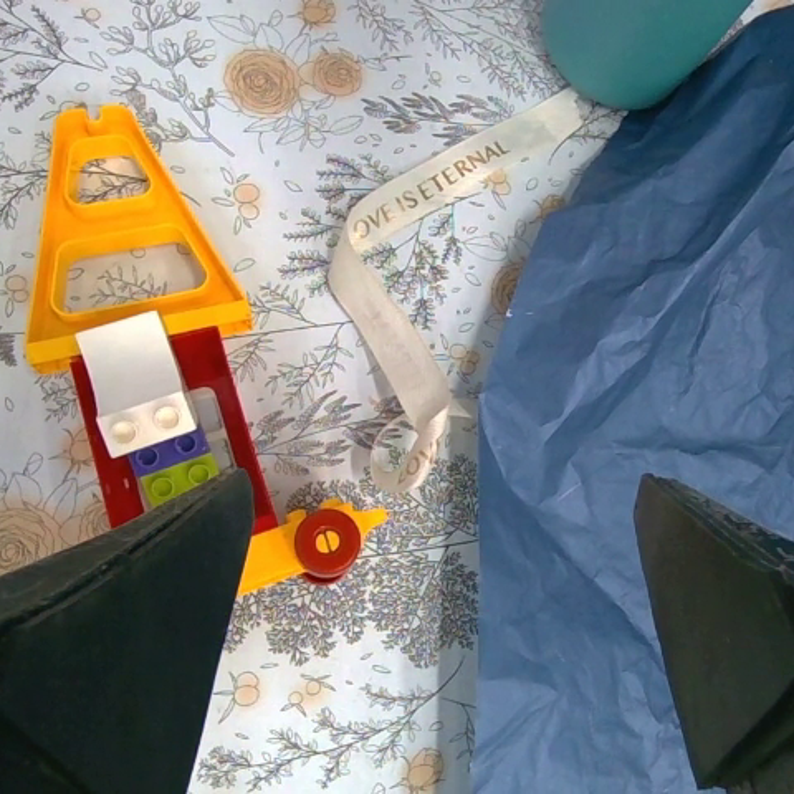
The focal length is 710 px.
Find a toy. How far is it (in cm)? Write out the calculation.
Location: (141, 348)
Edge pixels: (83, 420), (249, 314)
Apparent size = sqrt((249 - 83)**2 + (420 - 314)**2) = 197 px
True size ~ 8.4 cm
Distance = focal length * true size / apparent size = 710 * 8.4 / 197 = 30.3 cm
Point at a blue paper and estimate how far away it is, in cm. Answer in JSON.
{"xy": [768, 265], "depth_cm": 40.7}
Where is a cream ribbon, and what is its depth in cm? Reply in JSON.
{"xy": [540, 128], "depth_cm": 41.5}
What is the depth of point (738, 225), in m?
0.352
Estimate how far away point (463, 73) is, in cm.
41.1
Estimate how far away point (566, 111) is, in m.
0.420
